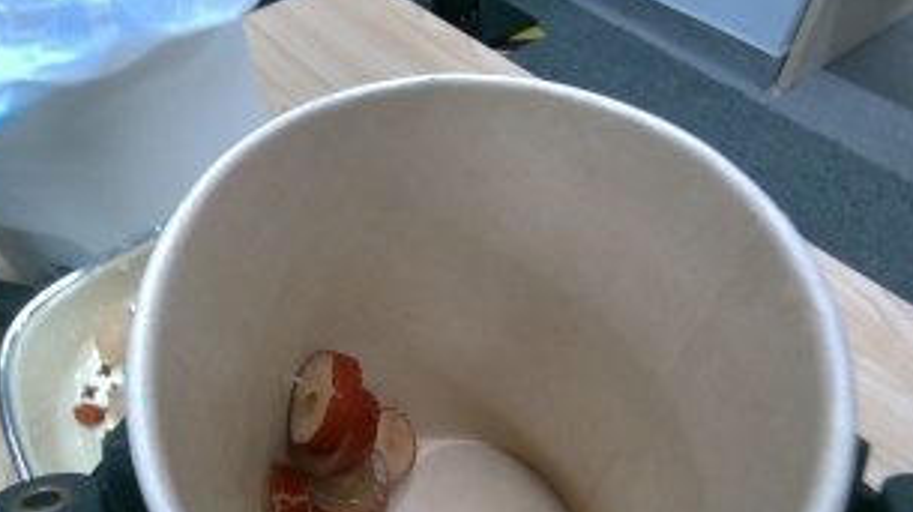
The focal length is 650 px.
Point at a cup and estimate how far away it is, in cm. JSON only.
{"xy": [480, 229], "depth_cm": 12.3}
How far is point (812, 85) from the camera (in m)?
1.441
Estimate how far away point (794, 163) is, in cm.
130.3
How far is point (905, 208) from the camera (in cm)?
120.9
